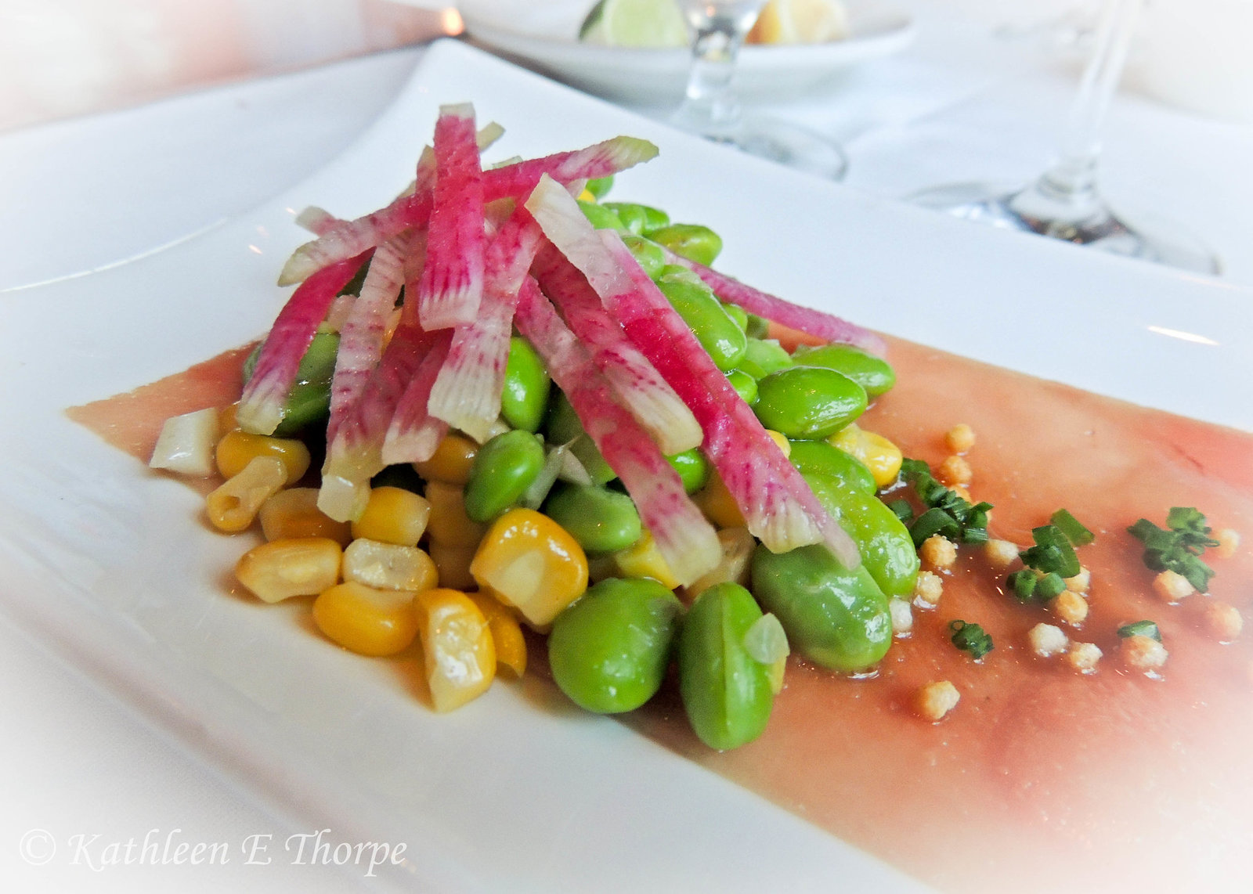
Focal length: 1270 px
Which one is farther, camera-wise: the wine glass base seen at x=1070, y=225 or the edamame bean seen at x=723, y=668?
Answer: the wine glass base
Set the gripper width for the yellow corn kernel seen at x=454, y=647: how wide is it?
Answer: 0.7 cm
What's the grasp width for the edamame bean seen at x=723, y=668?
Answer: 0.9 cm
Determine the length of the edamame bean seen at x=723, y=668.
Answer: 1.6 cm
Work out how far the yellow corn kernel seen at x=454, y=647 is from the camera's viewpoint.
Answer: 12.7 cm
